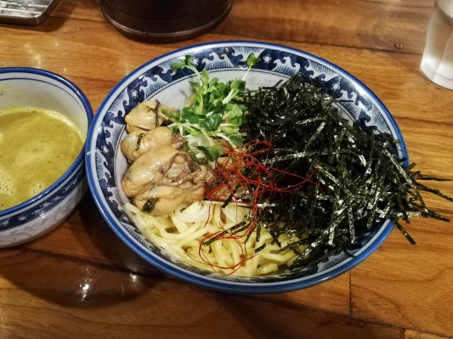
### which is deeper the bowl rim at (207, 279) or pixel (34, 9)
pixel (34, 9)

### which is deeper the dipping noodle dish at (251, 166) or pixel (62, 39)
pixel (62, 39)

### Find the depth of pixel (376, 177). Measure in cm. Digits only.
36

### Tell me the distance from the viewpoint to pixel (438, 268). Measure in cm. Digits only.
37

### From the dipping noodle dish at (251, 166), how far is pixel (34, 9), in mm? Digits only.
317

